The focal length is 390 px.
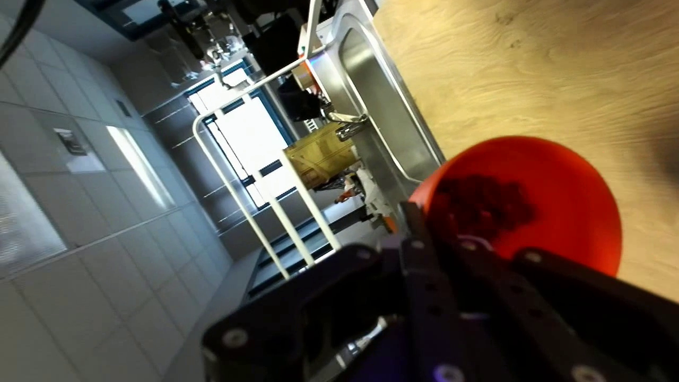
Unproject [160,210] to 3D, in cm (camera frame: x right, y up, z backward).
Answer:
(-230.1, -23.5, -492.4)

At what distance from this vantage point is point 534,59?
1.172 feet

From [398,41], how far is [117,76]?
6.483 m

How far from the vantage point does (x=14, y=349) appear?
2340mm

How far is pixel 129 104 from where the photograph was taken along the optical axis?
5779 millimetres

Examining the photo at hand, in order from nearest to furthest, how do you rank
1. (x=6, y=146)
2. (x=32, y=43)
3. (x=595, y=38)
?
(x=595, y=38) → (x=6, y=146) → (x=32, y=43)

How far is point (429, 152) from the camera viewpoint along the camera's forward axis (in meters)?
0.765

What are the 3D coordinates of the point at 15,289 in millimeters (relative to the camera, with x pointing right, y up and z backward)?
(-2147, -639, -2562)

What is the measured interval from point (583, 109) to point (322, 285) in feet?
1.097

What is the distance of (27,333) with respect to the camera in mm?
2483

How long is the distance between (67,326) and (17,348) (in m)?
0.412

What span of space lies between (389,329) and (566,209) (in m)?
0.137

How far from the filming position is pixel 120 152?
4770mm

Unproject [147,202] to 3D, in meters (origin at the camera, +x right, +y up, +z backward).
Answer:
(-2.377, -0.123, -4.754)

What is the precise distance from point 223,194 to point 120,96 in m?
2.043

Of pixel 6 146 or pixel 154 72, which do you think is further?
pixel 154 72

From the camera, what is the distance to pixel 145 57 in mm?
5889

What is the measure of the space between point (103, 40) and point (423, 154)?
5.975 m

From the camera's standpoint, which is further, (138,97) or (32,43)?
(138,97)

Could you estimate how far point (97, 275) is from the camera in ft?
10.889

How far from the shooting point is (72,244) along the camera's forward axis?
3241 mm

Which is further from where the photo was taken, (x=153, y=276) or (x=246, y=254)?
(x=246, y=254)

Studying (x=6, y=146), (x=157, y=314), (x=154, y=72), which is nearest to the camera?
(x=6, y=146)
